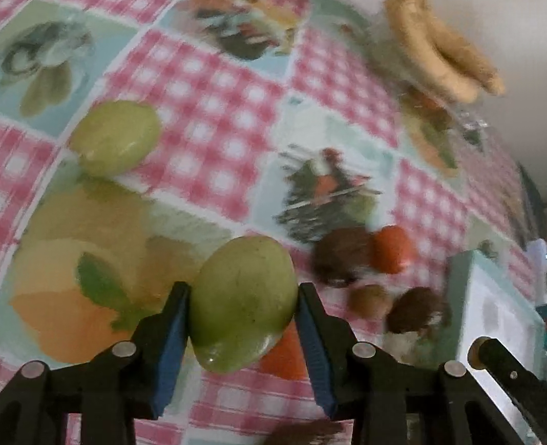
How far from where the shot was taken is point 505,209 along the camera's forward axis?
0.389 m

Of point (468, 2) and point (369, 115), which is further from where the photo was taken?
point (468, 2)

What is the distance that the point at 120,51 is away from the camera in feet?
0.602

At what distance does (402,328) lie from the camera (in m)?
0.213

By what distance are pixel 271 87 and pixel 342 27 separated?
0.617 ft

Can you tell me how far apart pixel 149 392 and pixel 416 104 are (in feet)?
1.280

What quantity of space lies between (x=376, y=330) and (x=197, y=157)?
176mm

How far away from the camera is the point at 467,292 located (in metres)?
0.237

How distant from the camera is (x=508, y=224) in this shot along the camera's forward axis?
0.372m

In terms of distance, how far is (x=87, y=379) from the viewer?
6.0 cm

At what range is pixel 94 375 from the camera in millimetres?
62

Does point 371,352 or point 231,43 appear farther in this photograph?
point 231,43

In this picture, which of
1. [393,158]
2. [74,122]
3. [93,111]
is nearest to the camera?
[93,111]

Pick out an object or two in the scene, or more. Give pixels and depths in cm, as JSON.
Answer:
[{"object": "counter", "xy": [193, 102], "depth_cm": 19.9}, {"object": "green mango", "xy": [242, 302], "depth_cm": 10.2}]

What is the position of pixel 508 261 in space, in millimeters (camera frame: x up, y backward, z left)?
(-58, -348, -330)

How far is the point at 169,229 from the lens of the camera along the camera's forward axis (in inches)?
6.69

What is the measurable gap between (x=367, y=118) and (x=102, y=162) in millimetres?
230

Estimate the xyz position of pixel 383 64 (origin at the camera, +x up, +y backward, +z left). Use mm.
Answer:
(171, -302, -126)
